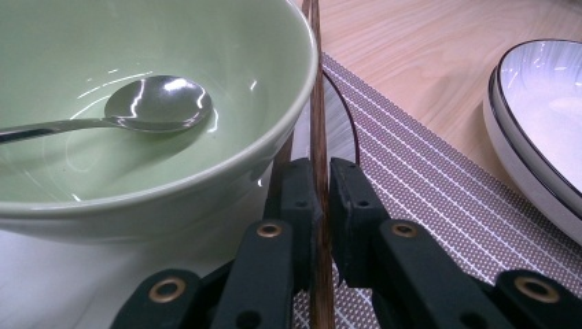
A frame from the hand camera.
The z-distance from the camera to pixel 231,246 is 4.9 inches.
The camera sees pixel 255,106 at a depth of 5.4 inches.
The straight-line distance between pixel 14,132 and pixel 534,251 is 8.6 inches.
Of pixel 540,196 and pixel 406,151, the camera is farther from pixel 406,151.
